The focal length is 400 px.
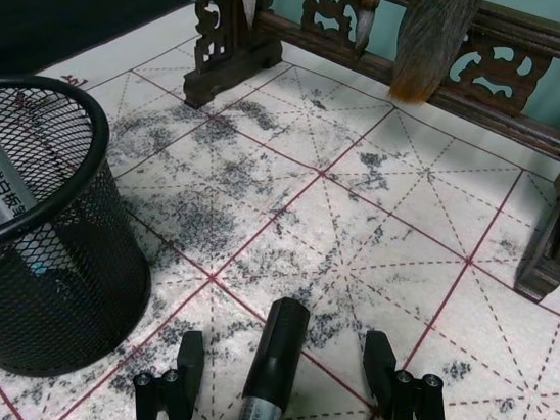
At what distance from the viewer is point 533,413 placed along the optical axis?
6.84 inches

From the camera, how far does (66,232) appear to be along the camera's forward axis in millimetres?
128

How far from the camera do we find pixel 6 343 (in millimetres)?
147

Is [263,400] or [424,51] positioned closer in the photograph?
[263,400]

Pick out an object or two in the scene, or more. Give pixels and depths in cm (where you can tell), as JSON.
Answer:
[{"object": "holder", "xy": [22, 228], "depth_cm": 10.8}, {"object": "black-and-grey water-based marker", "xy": [270, 373]}]

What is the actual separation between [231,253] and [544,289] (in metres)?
0.16

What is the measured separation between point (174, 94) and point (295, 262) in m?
0.18

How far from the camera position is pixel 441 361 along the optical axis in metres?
0.19

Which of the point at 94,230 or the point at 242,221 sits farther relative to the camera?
the point at 242,221

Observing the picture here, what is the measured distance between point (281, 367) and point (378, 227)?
0.11 meters

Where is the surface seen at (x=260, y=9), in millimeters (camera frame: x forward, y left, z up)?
(278, 14, 138)

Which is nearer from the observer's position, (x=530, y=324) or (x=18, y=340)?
(x=18, y=340)

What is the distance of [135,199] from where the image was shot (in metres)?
0.24

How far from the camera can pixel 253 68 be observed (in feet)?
1.09

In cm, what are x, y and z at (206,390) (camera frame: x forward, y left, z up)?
(17.2, 3.2, -7.9)

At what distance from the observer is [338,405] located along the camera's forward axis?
6.76 inches

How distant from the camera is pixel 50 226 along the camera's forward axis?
120 millimetres
